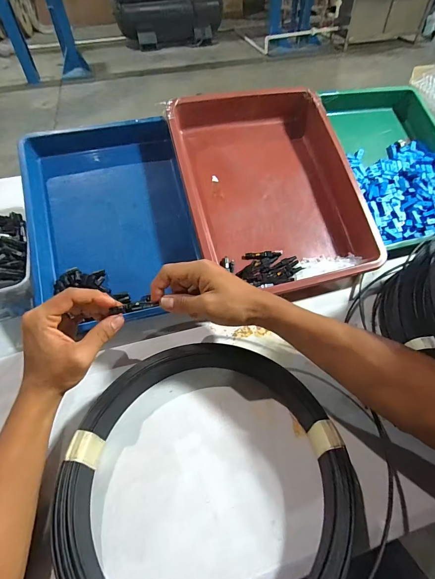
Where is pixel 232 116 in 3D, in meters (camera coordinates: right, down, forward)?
(0.027, -0.308, 0.550)

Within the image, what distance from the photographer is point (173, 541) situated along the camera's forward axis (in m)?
0.284

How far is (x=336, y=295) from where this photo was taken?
46.6 centimetres

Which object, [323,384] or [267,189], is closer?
[323,384]

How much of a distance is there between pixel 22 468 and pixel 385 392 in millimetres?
328

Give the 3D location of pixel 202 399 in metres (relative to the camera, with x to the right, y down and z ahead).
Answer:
(-0.018, 0.131, 0.368)

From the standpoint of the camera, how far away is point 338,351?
0.962ft

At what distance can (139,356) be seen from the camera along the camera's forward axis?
415mm

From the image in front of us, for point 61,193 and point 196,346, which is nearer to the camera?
point 196,346

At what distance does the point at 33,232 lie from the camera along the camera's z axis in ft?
1.393

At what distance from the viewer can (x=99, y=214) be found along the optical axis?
0.483m

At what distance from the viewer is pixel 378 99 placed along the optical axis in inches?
25.16

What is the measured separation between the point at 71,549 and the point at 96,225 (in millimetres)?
390

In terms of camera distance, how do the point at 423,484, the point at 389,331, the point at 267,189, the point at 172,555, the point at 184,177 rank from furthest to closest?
the point at 267,189
the point at 184,177
the point at 389,331
the point at 423,484
the point at 172,555

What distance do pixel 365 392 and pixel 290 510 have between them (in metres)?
0.135

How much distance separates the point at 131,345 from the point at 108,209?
0.720ft

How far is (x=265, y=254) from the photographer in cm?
48.5

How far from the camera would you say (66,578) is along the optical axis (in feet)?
0.769

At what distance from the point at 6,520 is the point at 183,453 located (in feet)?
0.513

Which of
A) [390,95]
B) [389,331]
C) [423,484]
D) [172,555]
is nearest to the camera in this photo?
[172,555]

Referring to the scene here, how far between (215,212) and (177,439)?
33.6 cm

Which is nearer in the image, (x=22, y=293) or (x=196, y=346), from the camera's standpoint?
(x=196, y=346)

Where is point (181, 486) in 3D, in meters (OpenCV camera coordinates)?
(-0.036, 0.196, 0.308)
